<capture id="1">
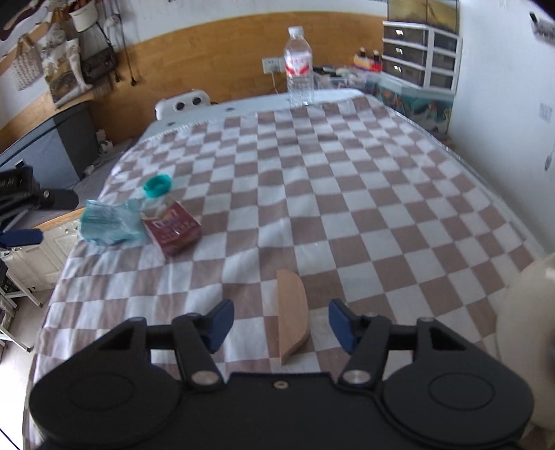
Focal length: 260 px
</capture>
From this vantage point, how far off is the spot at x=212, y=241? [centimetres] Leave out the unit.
29.1

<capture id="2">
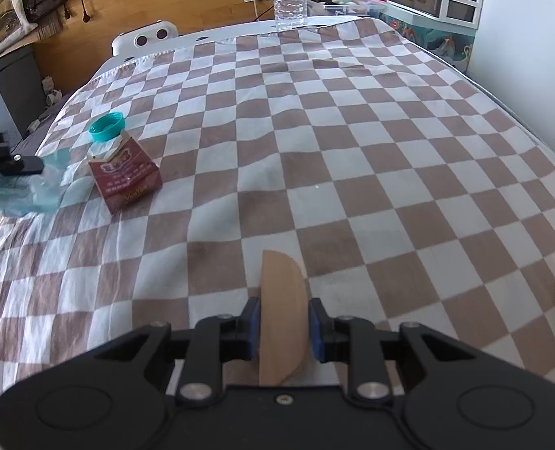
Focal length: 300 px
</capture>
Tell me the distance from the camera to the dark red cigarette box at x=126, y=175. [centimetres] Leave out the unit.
23.3

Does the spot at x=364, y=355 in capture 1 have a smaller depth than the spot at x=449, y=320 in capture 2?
yes

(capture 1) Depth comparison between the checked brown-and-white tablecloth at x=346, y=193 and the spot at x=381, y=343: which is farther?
checked brown-and-white tablecloth at x=346, y=193

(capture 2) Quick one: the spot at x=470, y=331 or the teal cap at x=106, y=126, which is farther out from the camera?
teal cap at x=106, y=126

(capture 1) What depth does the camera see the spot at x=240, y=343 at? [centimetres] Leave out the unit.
20.4

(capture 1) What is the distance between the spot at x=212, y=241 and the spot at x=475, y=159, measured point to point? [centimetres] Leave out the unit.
110.7

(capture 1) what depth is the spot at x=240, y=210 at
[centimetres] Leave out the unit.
32.6

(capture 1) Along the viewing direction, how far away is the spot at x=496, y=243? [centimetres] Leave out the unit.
24.6

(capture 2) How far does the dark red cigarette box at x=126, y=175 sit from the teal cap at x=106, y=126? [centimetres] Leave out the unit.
15.9

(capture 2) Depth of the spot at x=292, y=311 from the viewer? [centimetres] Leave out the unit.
13.5

